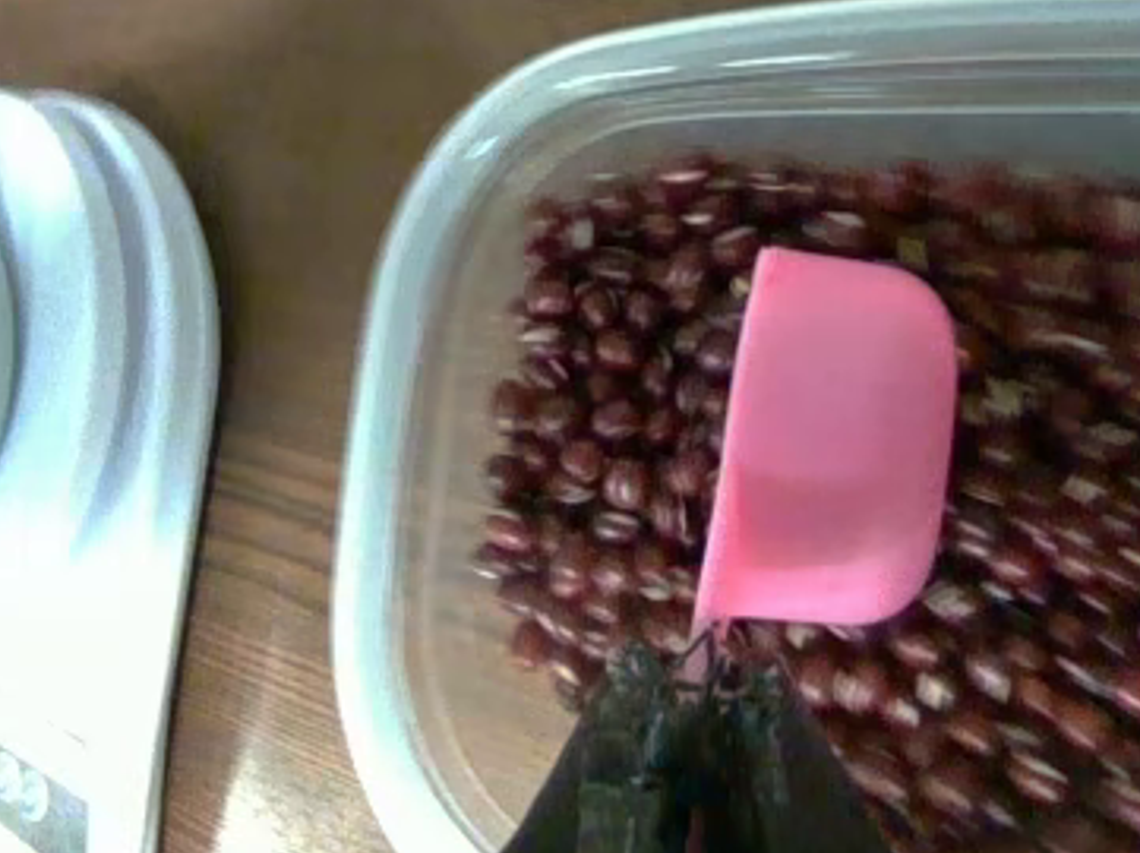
1. From this vantage point, how far off is the pink scoop? (in cm) Return JSON.
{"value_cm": 11.9}
2. From this vantage point, how far off is the scale? (in cm) Return JSON.
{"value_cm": 27.3}
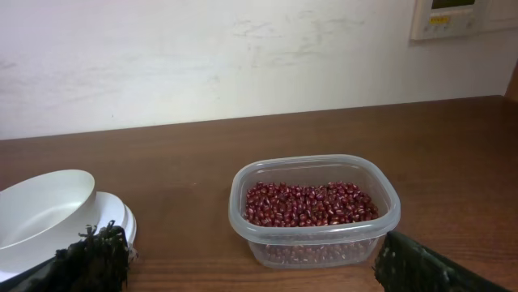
3. From this vantage point, how far off is the bowl at pixel <329, 242>? (in cm) Return JSON.
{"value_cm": 21.5}
